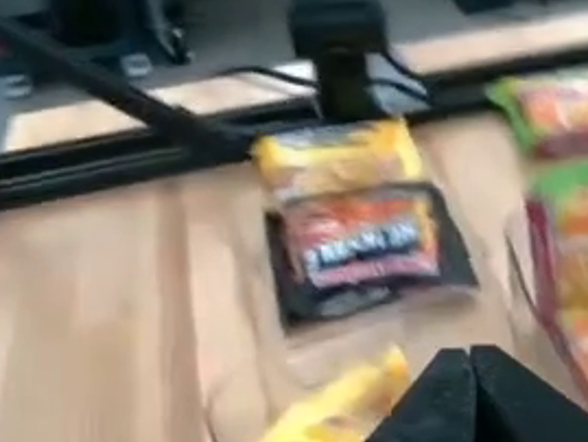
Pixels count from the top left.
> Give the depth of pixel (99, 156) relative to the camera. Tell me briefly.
I'd say 28.7 inches.
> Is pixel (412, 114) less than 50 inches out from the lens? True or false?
True
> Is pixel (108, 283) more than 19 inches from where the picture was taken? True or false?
True
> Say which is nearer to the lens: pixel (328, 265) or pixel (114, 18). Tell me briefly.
Pixel (328, 265) is closest.
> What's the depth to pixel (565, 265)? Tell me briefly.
Roughly 16.5 inches from the viewpoint.
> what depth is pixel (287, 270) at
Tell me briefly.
21.7 inches, roughly.
